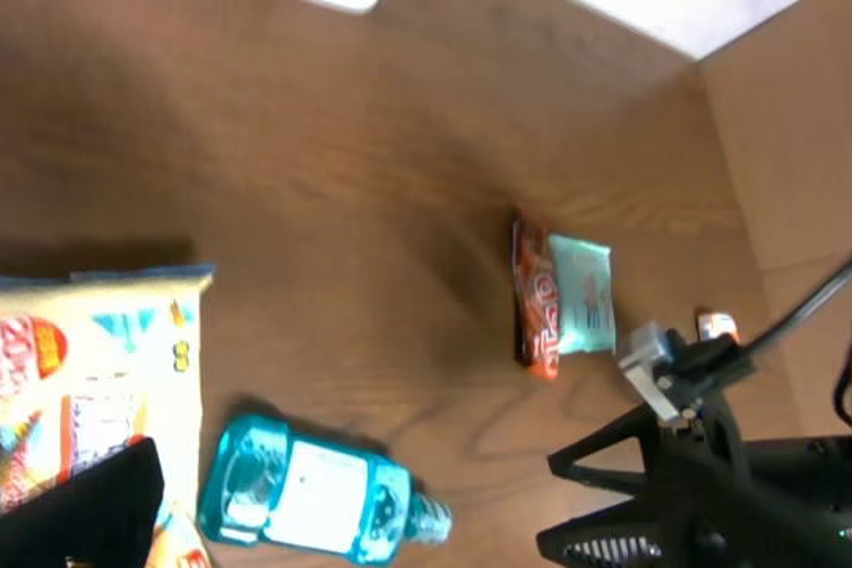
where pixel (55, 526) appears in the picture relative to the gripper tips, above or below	Below.
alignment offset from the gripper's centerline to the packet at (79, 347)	Left 6.5in, down 2.7in.
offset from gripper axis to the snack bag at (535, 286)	Right 5.1in, down 6.1in.
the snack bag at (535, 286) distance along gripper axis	15.3in.
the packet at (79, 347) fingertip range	9.1in.
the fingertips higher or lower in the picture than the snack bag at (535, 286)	Lower.
